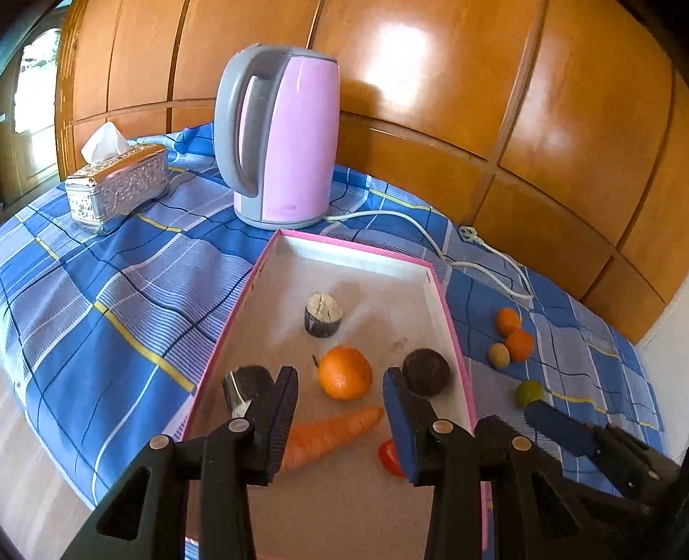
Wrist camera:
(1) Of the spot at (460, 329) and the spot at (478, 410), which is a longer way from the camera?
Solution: the spot at (460, 329)
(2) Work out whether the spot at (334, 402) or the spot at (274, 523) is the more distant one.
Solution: the spot at (334, 402)
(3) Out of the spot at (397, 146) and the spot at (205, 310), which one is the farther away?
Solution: the spot at (397, 146)
